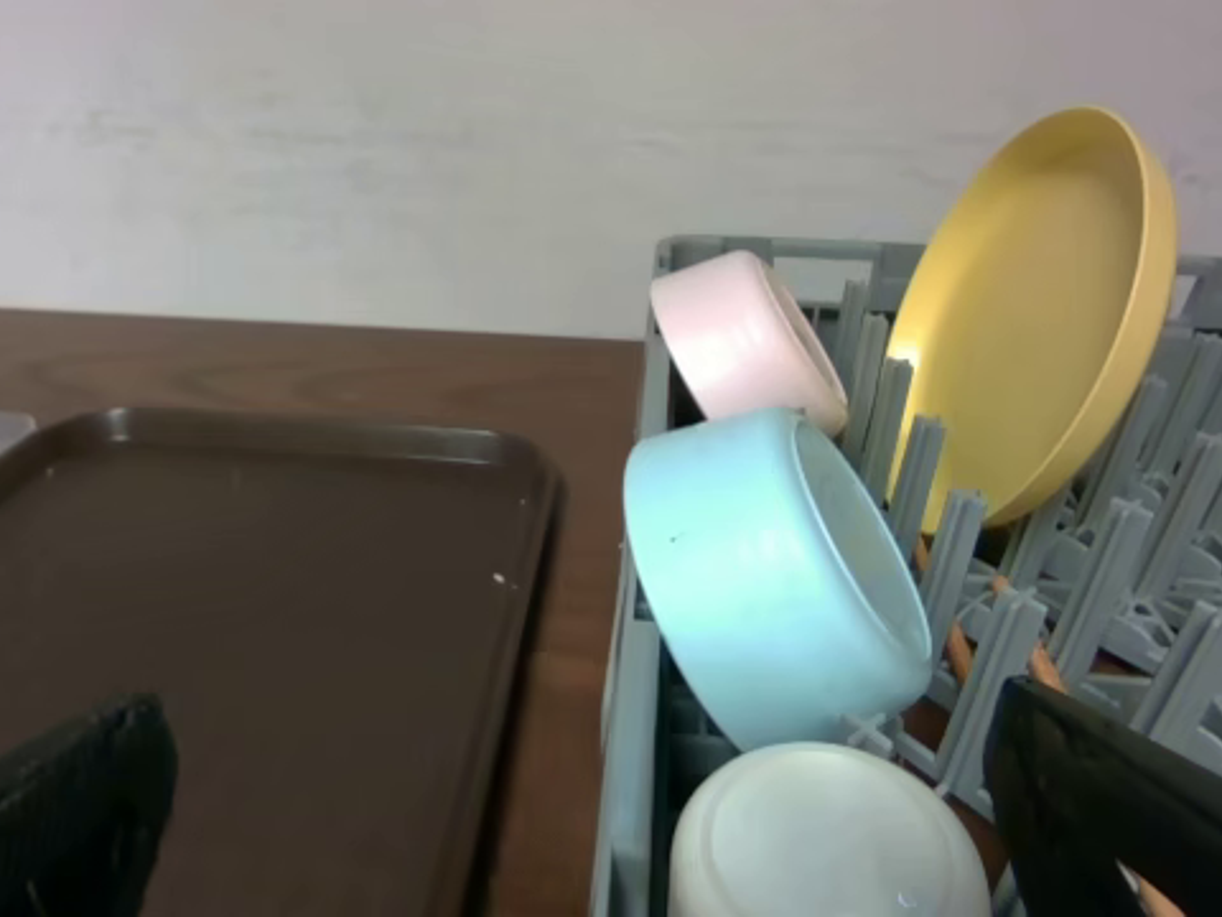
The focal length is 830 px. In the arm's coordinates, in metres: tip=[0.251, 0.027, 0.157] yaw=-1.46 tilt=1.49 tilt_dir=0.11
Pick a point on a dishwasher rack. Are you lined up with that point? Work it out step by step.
Dishwasher rack: at (1195, 564)
Where the gripper would land if lowered straight down: below the picture
Gap right in the picture ~ 0.271 m
Gap up in the picture ~ 0.224 m
Picture right, in the arm's axes = (cos(yaw), sin(yaw)) = (cos(-1.46), sin(-1.46)) = (0.111, -0.994)
Picture up, in the arm's axes = (-sin(yaw), cos(yaw)) = (0.994, 0.111)
Move = gap right * picture right + gap up * picture up = 0.271 * (0.111, -0.994) + 0.224 * (0.994, 0.111) = (0.253, -0.245) m
Target = tip + move = (0.251, 0.027) + (0.253, -0.245) = (0.504, -0.218) m
Length of the move = sqrt(0.253**2 + (-0.245)**2) = 0.352 m
Lined up (within 0.02 m)? 0.352 >= 0.02, so no
